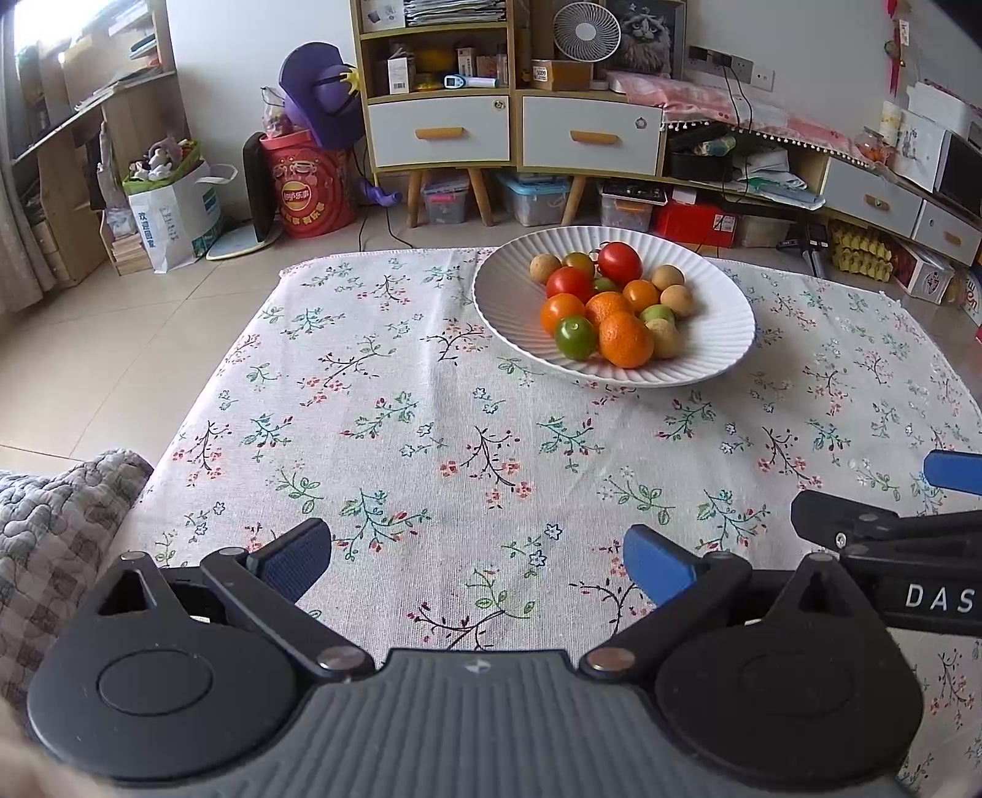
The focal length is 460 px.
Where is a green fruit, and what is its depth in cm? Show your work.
Position in the image: (574, 333)
Opposite edges: (560, 322), (591, 354)
Span in pixels = √((591 − 560)² + (354 − 322)²) = 45 px
True span ≈ 2.6 cm
Distance from the camera = focal length × true span ÷ span in pixels = 460 × 2.6 ÷ 45 = 26.6 cm
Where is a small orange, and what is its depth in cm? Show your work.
Position in the image: (625, 339)
Opposite edges: (603, 321), (647, 361)
Span in pixels = √((647 − 603)² + (361 − 321)²) = 59 px
True span ≈ 3.5 cm
Distance from the camera = focal length × true span ÷ span in pixels = 460 × 3.5 ÷ 59 = 27.3 cm
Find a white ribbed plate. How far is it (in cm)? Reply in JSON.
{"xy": [717, 336], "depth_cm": 28.3}
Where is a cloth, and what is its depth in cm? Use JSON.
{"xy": [479, 486], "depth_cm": 24.9}
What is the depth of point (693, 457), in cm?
25.2
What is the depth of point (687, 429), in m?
0.264
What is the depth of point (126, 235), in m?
1.161
